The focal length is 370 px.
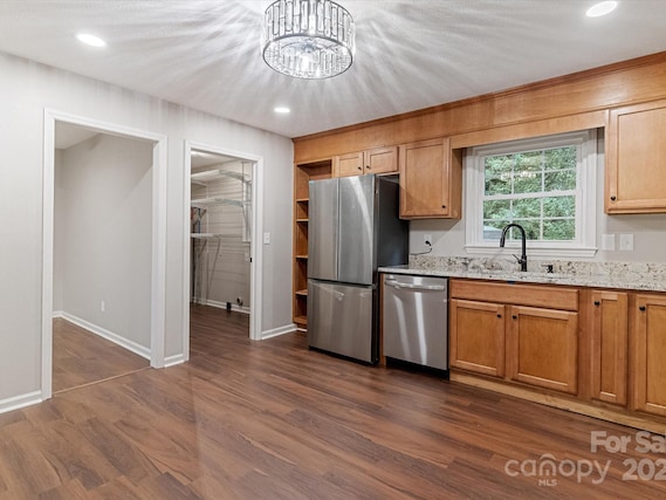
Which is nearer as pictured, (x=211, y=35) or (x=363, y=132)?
(x=211, y=35)

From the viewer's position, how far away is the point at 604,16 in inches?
82.7

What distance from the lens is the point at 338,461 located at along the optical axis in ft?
6.70

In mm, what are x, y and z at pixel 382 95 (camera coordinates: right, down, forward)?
(437, -1372, 3302)

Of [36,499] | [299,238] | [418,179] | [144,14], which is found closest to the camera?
[36,499]

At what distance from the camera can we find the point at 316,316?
13.3ft

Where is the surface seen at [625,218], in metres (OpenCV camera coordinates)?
(2.24, -0.24, 2.83)

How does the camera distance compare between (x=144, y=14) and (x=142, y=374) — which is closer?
(x=144, y=14)

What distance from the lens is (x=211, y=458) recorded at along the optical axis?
2.07m

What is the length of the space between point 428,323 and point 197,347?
2532 millimetres

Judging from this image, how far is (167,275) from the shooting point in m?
3.53

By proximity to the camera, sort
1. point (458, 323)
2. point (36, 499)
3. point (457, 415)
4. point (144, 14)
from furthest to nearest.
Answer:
point (458, 323)
point (457, 415)
point (144, 14)
point (36, 499)

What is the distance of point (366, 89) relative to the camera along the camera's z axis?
317 cm

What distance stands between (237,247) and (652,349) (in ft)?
17.7

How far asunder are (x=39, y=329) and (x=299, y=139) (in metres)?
3.32

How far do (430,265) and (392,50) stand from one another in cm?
214

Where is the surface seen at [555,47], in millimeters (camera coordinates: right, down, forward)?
(1471, -1339, 2446)

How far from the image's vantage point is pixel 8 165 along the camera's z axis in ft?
8.61

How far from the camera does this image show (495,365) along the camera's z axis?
2.95 m

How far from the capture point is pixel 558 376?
2.67m

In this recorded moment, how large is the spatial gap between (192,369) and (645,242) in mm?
3874

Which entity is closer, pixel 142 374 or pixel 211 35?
pixel 211 35

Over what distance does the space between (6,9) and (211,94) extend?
1.42 m
